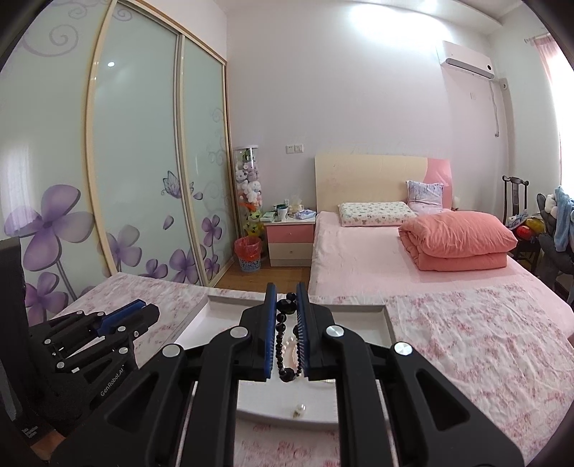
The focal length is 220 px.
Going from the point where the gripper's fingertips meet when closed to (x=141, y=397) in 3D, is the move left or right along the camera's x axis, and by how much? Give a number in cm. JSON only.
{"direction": "left", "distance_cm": 4.5}

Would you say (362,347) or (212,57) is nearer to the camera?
(362,347)

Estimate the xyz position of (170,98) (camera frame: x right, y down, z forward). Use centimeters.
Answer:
(-84.5, -98.7, 123.6)

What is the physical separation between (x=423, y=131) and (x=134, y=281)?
2591 mm

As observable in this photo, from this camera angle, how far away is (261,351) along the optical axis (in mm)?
68

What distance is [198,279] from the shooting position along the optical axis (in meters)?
1.693

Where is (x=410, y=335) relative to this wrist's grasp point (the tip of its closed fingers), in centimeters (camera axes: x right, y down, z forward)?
(20.1, 12.9, 16.2)

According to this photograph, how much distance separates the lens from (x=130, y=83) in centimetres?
82.7

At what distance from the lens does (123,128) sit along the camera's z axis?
34.62 inches

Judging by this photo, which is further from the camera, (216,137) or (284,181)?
(284,181)

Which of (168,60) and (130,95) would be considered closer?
(130,95)

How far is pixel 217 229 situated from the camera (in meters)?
2.033

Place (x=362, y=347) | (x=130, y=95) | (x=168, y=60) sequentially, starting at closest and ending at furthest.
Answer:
(x=362, y=347) < (x=130, y=95) < (x=168, y=60)

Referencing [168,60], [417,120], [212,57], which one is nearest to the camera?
[168,60]

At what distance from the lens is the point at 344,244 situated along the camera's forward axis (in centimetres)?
145.7

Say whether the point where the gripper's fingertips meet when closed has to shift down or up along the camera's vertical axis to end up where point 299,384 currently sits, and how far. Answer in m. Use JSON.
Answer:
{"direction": "down", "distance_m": 0.159}

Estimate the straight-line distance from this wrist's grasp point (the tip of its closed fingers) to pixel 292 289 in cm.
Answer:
169.7

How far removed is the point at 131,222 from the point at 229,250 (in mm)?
1280

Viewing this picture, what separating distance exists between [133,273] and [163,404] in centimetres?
129.8

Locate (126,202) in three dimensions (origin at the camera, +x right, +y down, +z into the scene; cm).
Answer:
(-88.3, -17.1, 97.9)

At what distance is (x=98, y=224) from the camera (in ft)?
2.440

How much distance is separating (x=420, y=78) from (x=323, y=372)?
2743 mm

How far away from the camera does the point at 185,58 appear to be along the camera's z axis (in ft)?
4.098

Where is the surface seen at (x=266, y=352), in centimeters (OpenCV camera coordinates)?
(-0.7, 4.0, 6.7)

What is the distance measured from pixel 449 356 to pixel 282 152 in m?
2.216

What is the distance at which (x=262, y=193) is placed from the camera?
2342 millimetres

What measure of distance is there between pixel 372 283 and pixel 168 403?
1066 millimetres
